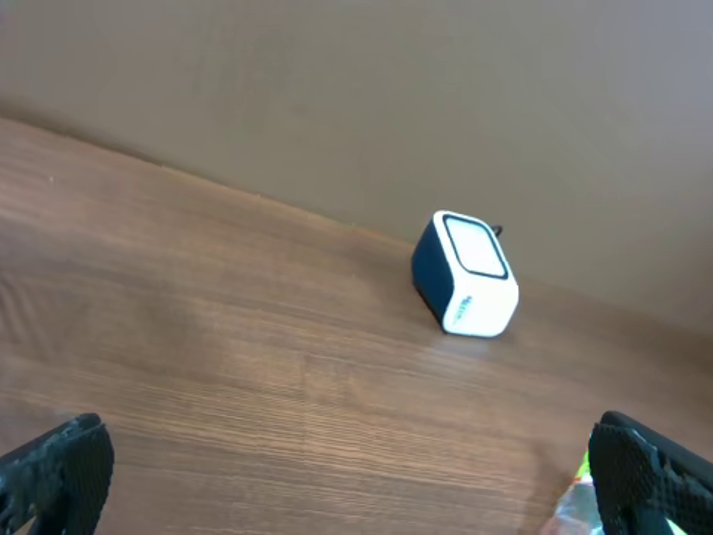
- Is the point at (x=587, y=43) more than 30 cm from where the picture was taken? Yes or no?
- Yes
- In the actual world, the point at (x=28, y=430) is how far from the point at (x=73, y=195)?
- Close to 27.3 cm.
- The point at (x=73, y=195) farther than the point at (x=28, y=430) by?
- By about 20.4 cm.
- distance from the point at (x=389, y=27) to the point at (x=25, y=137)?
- It comes to 41.0 cm.
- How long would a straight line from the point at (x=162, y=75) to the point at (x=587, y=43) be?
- Approximately 48.3 cm.
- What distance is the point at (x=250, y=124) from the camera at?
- It's 56.8 cm away.
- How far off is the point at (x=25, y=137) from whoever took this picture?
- Depth: 51.1 cm.
